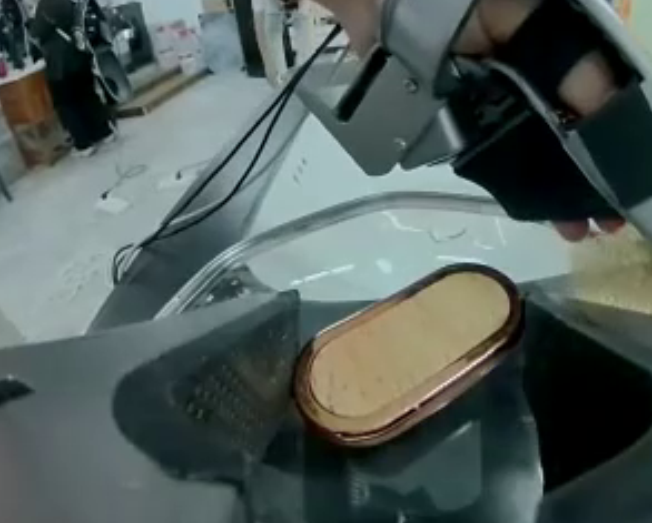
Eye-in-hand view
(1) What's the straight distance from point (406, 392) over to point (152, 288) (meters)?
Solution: 0.212 m.
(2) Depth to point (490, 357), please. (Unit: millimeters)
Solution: 92 mm.
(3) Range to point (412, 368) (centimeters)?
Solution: 9.6 cm.
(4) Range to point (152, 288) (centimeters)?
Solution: 24.8 cm.
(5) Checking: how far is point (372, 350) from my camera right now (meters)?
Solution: 0.102 m.
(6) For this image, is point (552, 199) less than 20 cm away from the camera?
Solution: Yes.
